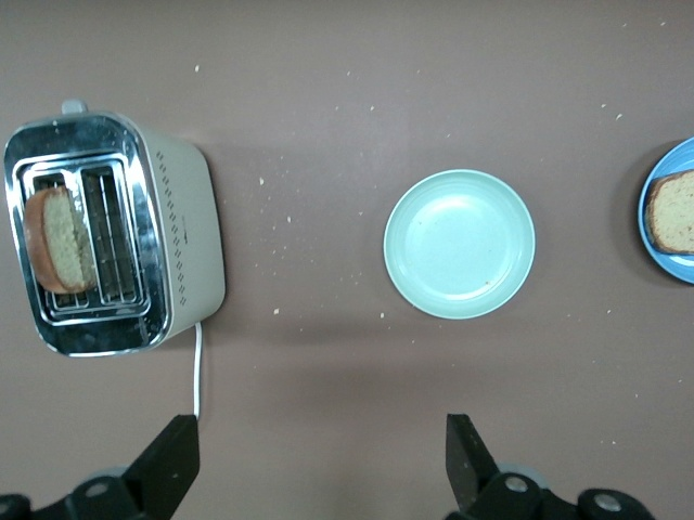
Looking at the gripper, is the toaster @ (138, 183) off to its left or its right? Left.
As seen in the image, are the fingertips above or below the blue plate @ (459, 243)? Below.
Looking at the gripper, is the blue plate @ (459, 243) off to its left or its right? Right.
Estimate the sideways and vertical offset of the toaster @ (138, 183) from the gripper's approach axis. Left: 20.0 cm and up: 12.0 cm.
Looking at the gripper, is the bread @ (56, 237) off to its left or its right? Left.
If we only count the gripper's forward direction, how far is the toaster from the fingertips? Approximately 26.0 cm.
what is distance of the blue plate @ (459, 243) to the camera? Approximately 57.2 cm.
